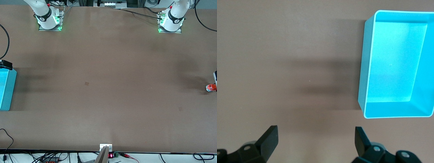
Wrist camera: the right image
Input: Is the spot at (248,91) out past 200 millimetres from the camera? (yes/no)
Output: Yes.
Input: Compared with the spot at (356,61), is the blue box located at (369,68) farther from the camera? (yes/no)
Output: No.
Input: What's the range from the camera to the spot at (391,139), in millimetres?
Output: 583 millimetres.
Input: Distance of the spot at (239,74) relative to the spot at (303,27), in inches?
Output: 11.0 inches.
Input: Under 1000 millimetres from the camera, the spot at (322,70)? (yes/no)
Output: Yes.
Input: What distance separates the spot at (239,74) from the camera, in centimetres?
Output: 45.7 centimetres.
